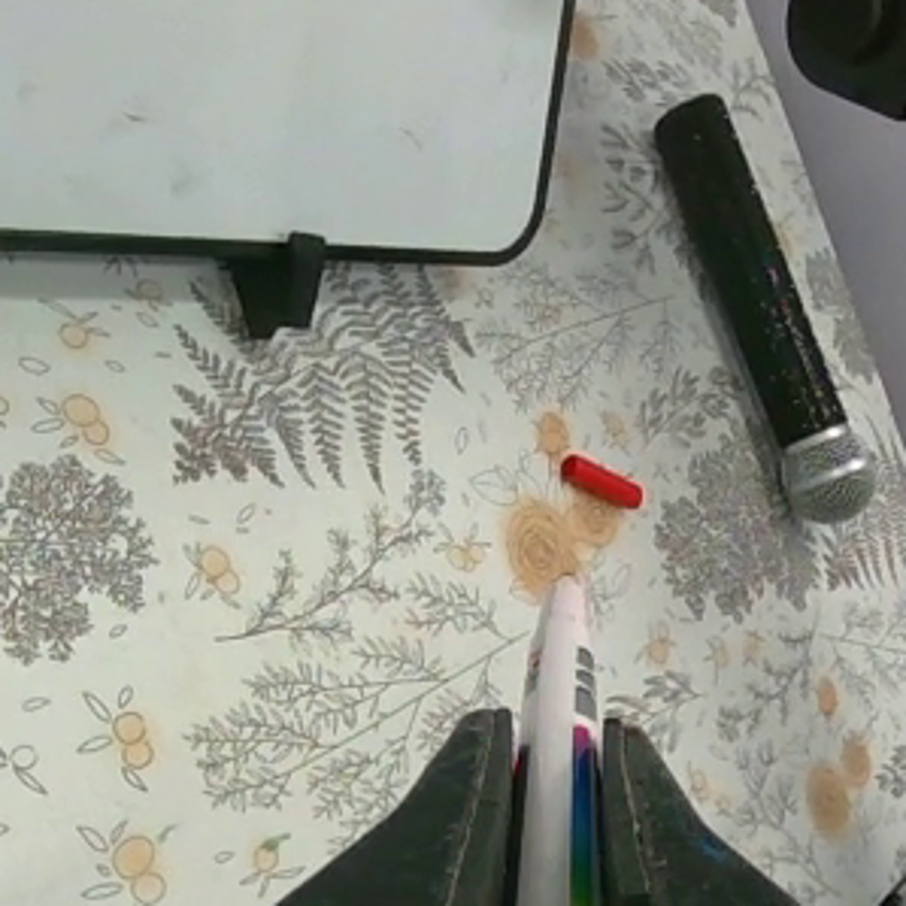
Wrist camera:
how long is the black microphone at (825,462)
No need to be exact. Don't use digits.
=> twenty-three centimetres
What is the Euclidean distance between the black microphone at (825,462) and the red-ended marker at (589,477)? No need to be exact. Don't use digits.
=> sixteen centimetres
I'd like to know the width of the black microphone at (825,462). No need to be exact. Don't use digits.
=> four centimetres
Which one is more in the foreground, the black microphone at (825,462) or the red-ended marker at (589,477)?
=> the red-ended marker
